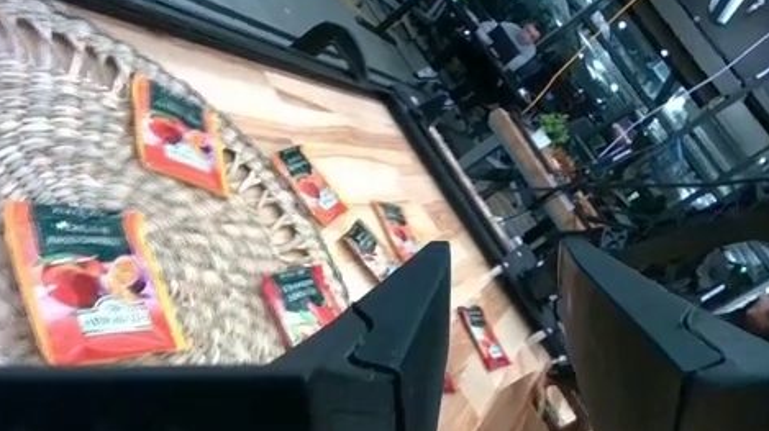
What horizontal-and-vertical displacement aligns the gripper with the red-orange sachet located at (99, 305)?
The offset is 6.5 in to the left and 2.9 in down.

